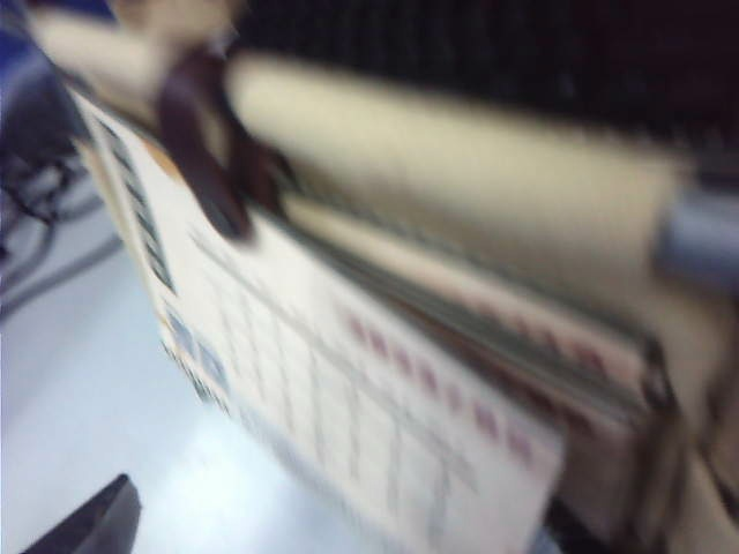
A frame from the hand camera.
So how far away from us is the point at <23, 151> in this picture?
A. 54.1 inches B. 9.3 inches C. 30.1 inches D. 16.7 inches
D.
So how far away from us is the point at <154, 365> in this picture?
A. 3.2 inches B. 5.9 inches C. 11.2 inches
C.
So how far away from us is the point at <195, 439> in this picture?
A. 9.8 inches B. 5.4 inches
A.
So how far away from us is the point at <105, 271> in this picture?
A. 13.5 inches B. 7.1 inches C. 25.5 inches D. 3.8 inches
A.
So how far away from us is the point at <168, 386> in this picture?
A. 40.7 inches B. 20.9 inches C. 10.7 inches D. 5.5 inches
C.
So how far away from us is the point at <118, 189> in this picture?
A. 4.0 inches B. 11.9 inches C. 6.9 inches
C.
